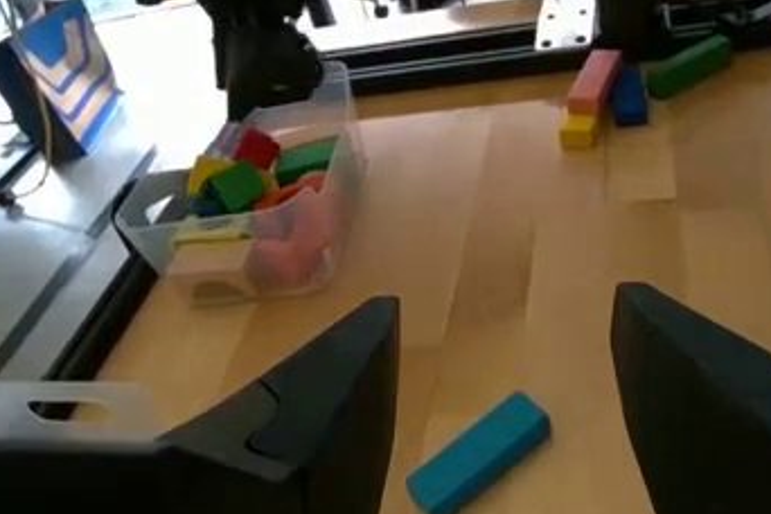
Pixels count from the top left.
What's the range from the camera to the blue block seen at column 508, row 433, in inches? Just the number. 14.3
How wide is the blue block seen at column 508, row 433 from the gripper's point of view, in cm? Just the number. 2.5
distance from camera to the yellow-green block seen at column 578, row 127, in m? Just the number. 0.552
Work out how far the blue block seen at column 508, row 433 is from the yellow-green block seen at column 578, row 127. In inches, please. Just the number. 10.5
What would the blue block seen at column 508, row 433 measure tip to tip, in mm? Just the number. 75
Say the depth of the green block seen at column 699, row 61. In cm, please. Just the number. 57.9
